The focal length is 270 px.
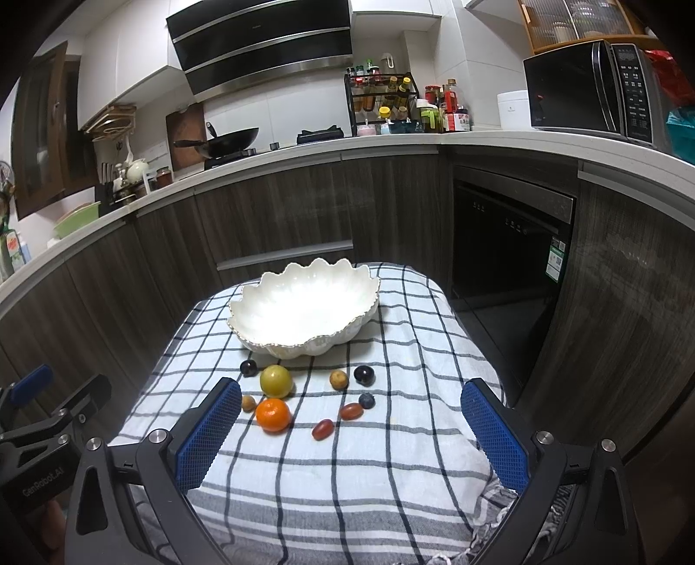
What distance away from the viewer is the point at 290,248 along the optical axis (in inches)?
39.93

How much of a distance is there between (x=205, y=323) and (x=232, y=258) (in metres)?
0.548

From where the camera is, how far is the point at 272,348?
363mm

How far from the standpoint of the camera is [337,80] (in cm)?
107.5

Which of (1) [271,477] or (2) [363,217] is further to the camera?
(2) [363,217]

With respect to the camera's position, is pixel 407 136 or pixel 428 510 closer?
pixel 428 510

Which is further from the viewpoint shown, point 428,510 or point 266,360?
point 266,360

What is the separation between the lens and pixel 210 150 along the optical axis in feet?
3.084

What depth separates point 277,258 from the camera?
1027 millimetres

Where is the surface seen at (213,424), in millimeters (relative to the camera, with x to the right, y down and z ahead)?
(-49, 44, 78)

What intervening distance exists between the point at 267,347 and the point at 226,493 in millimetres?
211

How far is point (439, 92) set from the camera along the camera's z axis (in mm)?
915

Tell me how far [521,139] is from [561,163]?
110 mm

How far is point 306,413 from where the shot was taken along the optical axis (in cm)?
32.8

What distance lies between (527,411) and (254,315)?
716mm

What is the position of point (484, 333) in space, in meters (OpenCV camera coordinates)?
(0.453, 0.114, 0.833)

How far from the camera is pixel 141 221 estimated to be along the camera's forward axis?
0.877 metres

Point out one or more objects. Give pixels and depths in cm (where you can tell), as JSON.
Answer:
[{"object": "built-in dishwasher", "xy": [508, 248], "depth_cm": 59.9}, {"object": "blueberry", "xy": [367, 400], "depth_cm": 32.3}, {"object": "microwave", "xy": [587, 87]}, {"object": "yellow-green fruit", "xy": [276, 381], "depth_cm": 34.1}, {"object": "white scalloped bowl", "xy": [304, 304], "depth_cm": 55.8}, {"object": "checked cloth", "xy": [348, 470], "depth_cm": 25.0}]
